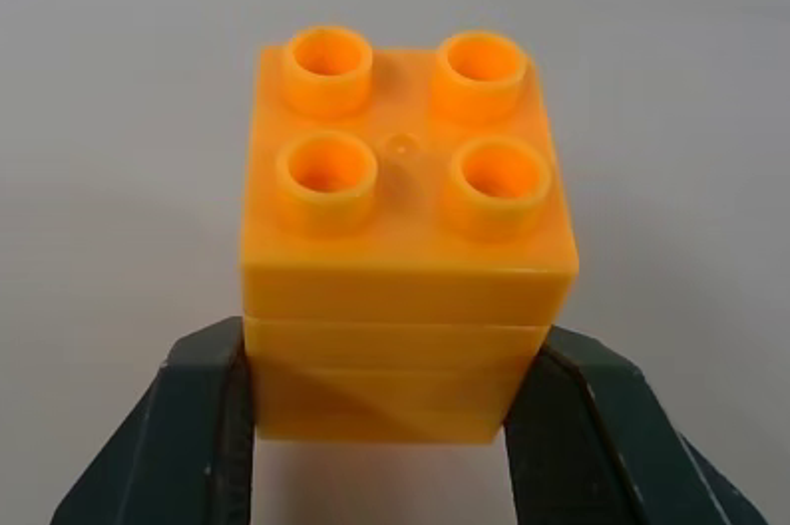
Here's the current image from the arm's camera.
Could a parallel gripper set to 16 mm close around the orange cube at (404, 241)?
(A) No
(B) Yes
A

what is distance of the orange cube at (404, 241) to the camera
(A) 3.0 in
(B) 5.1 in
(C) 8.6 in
A

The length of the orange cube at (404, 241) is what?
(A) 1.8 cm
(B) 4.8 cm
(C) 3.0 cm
B

